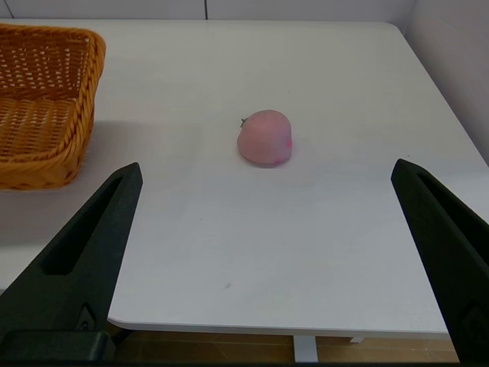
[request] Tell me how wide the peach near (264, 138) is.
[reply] about 5.9 cm
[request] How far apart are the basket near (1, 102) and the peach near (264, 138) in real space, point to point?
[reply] about 34.6 cm
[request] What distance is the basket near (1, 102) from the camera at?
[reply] about 42.2 cm
